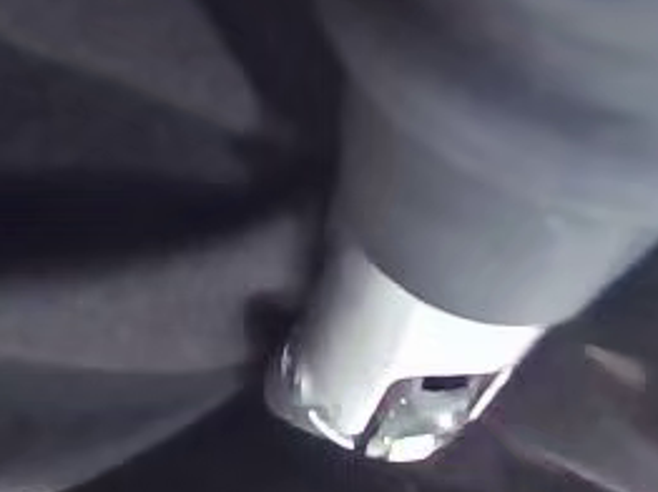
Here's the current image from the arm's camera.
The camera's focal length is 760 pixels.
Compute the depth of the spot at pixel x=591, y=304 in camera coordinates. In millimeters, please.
136 mm.

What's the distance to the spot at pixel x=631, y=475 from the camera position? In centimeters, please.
9.0 cm.

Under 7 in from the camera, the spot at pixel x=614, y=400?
Yes.

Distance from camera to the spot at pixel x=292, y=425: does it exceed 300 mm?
No.

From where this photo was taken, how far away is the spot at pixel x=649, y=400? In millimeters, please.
89 mm.

